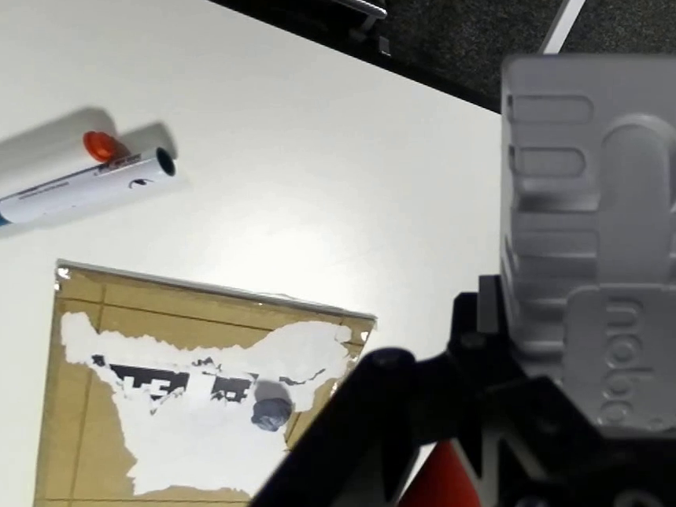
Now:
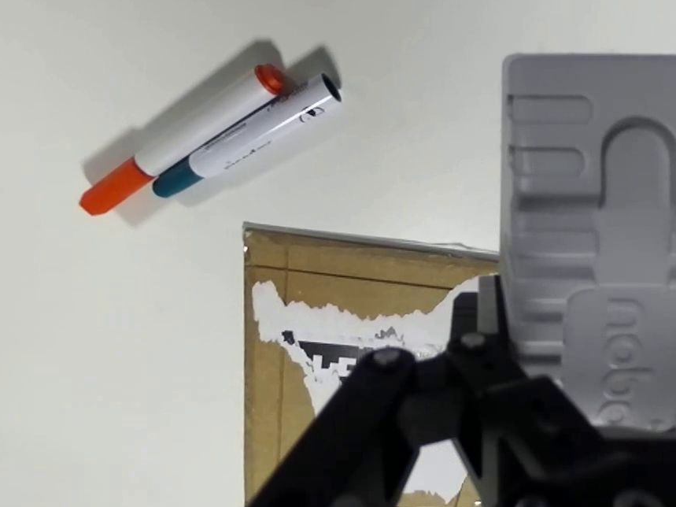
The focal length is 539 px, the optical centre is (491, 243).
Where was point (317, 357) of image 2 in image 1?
[128, 378]
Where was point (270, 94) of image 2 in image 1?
[97, 161]
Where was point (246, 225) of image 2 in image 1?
[61, 262]
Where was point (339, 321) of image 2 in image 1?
[155, 350]
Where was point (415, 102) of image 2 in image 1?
[251, 179]
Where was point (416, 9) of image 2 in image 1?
[260, 106]
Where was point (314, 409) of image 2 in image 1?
[121, 421]
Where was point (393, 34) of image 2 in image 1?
[234, 122]
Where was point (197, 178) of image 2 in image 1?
[6, 222]
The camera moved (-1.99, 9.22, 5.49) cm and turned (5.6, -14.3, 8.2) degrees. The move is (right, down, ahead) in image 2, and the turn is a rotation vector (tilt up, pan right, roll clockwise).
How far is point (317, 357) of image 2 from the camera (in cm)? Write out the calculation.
In image 1: (128, 378)
Lens distortion: small
With the camera's turn undone = (128, 378) rotated by (-5.6, 14.3, -8.2) degrees = (314, 454)
Shift in y = 454 - 357 = 97 px
Pixels from centre = 454 - 243 = 211 px
Depth = (focal length * move down - pixels from centre * move ahead) / shift = (539 * 9.22 - 211 * 5.49) / 97 = (4969.58 - 1158.39) / 97 = 3811.19 / 97 = 39.3 cm
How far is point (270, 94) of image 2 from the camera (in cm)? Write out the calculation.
In image 1: (97, 161)
Lens distortion: small
With the camera's turn undone = (97, 161) rotated by (-5.6, 14.3, -8.2) degrees = (273, 262)
Shift in y = 262 - 94 = 168 px
Pixels from centre = 262 - 243 = 19 px
Depth = (focal length * move down - pixels from centre * move ahead) / shift = (539 * 9.22 - 19 * 5.49) / 168 = (4969.58 - 104.31) / 168 = 4865.27 / 168 = 29.0 cm
